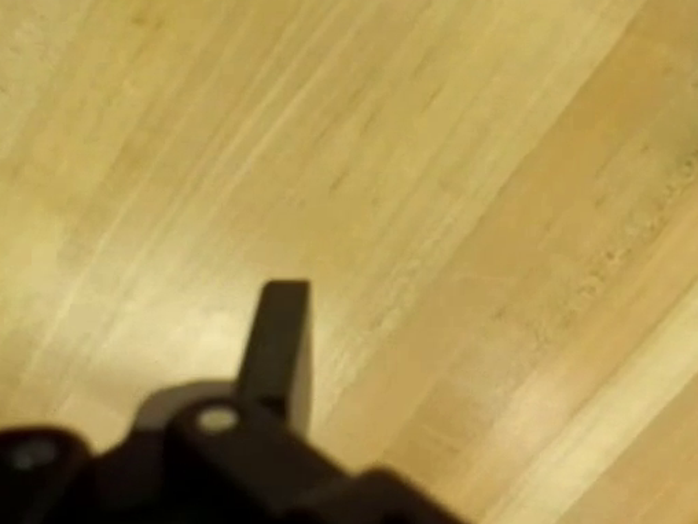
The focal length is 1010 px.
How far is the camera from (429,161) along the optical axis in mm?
304

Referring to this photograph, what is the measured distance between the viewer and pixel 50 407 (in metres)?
0.347

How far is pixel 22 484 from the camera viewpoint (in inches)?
4.04

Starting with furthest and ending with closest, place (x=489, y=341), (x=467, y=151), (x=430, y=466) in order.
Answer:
(x=430, y=466) > (x=489, y=341) > (x=467, y=151)

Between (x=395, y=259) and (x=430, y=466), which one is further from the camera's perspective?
(x=430, y=466)

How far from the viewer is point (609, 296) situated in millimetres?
335

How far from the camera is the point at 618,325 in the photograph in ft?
1.120

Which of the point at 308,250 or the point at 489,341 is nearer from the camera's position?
the point at 308,250

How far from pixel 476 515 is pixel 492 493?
0.012m

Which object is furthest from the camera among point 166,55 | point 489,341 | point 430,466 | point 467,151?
point 430,466

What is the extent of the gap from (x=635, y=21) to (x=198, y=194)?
0.454ft

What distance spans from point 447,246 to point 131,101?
0.107m

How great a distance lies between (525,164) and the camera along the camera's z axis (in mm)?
306

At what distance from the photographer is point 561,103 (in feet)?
0.970

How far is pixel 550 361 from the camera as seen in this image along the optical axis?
34.8 centimetres

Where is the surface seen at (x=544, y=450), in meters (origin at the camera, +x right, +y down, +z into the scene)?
(0.072, 0.069, 0.371)

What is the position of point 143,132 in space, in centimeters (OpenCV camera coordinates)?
(-5.9, -3.8, 29.4)

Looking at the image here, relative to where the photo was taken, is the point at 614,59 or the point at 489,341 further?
the point at 489,341

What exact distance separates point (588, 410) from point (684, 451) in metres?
0.045

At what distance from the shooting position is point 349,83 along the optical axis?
0.289 m

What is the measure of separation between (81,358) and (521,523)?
17.7 centimetres

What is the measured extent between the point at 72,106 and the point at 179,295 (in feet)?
0.229

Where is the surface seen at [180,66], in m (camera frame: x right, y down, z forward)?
(-0.047, -0.055, 0.284)
